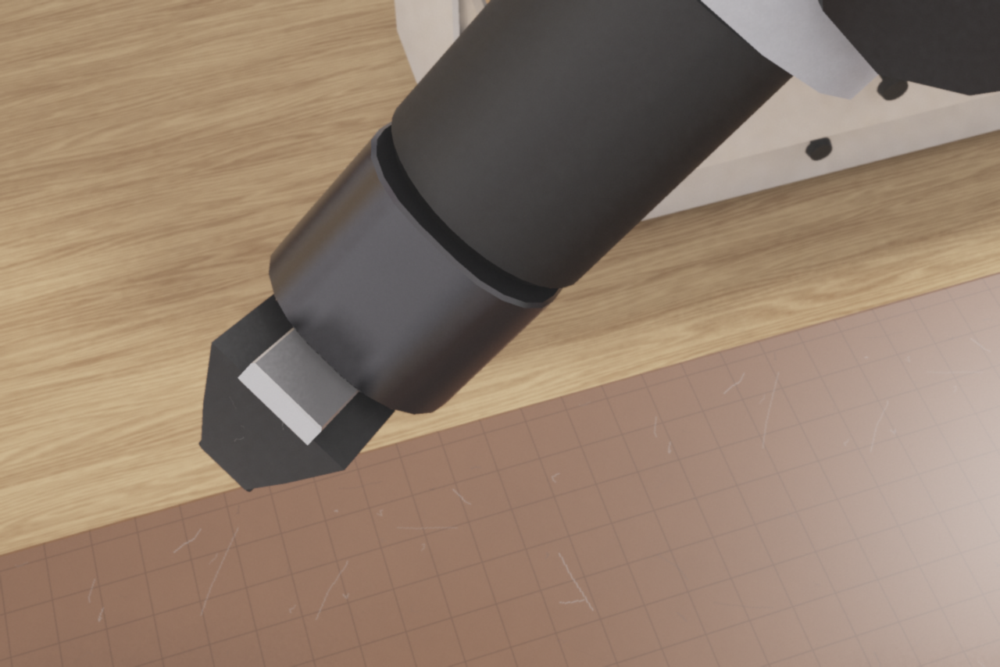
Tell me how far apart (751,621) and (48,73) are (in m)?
1.290

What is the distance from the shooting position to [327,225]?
293mm

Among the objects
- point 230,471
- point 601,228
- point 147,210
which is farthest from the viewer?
point 147,210

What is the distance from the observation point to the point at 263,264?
4.614ft

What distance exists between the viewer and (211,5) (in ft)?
5.269

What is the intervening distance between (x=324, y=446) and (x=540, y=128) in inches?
3.26

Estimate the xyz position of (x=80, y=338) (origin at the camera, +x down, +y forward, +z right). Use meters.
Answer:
(0.005, 1.358, -0.421)

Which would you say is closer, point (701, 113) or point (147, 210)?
point (701, 113)

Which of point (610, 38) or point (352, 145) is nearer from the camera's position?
point (610, 38)

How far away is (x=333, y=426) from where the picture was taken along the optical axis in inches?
11.71

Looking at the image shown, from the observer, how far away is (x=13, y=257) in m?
1.411

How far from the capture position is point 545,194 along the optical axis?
0.900ft

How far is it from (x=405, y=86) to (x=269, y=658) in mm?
1134

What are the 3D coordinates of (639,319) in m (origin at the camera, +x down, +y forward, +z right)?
(-0.014, 1.371, 0.141)

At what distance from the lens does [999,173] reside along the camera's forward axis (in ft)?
4.829

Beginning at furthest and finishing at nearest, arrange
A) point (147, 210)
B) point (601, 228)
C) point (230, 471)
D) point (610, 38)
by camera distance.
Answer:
point (147, 210) > point (230, 471) > point (601, 228) > point (610, 38)

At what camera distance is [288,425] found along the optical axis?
0.938 ft

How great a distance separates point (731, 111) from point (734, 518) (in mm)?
266

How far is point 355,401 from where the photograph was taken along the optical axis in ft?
1.013

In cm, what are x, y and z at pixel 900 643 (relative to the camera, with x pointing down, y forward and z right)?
(11.0, 48.0, 14.2)

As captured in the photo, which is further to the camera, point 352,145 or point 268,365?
point 352,145

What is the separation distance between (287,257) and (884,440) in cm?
30.2

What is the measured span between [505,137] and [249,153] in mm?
1256
